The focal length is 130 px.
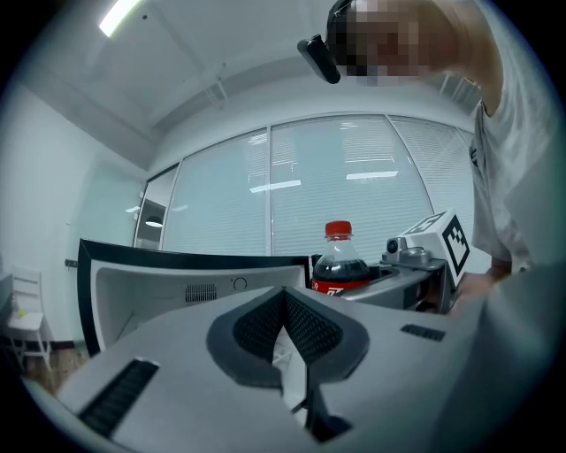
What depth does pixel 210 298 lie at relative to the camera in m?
0.320

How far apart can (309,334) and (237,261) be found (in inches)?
6.57

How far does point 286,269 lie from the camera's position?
0.282 metres

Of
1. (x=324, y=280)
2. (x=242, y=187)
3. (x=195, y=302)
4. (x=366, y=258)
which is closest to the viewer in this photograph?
(x=324, y=280)

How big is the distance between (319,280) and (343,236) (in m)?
0.049

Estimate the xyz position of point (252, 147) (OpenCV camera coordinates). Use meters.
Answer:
(-0.254, -0.633, 0.978)

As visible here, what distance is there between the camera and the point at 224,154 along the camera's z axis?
1.022 m

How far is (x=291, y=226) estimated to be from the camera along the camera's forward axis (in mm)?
760

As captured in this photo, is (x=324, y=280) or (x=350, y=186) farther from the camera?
(x=350, y=186)

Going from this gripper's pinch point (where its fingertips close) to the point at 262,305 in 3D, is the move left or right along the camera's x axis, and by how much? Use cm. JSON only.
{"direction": "left", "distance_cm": 2.2}

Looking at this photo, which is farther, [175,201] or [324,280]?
[175,201]

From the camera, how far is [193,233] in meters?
0.888

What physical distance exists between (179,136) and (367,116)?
209.9 centimetres

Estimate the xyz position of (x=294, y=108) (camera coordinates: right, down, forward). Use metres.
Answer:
(0.095, -1.086, 1.004)

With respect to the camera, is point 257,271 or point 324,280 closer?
point 324,280

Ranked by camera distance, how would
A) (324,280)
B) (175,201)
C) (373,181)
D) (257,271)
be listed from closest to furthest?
(324,280)
(257,271)
(373,181)
(175,201)

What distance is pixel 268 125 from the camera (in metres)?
0.986

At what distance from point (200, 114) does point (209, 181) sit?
1.282 metres

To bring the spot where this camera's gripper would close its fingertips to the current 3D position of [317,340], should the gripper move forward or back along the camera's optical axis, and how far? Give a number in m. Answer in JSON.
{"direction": "back", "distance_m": 0.048}

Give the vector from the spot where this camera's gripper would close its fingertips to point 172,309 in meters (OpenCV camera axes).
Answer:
(-0.286, 0.156, 0.132)

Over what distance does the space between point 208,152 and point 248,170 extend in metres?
0.557

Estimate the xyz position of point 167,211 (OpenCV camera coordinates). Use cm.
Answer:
(-106.9, -13.2, 100.0)

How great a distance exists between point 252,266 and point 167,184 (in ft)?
5.634

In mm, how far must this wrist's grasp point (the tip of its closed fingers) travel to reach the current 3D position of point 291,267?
185

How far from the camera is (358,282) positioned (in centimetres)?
10.1

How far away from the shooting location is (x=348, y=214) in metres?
0.713

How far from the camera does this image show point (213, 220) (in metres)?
0.875
